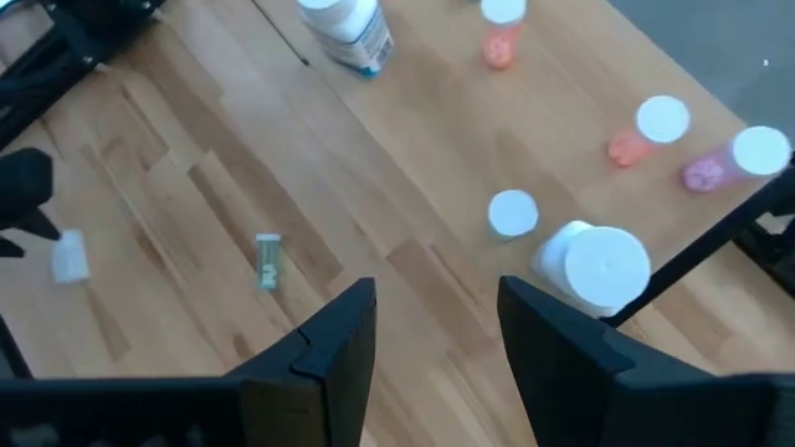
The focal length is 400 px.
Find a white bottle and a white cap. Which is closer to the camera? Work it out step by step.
White bottle: pixel (345, 24), depth ~ 25.6 cm
White cap: pixel (663, 116), depth ~ 21.9 cm
Comparison: 21.9 < 25.6
Closer to the camera: white cap
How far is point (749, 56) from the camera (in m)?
1.090
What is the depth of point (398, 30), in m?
0.326
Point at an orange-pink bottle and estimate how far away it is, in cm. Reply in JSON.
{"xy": [506, 20], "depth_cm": 24.2}
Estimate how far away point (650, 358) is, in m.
0.063
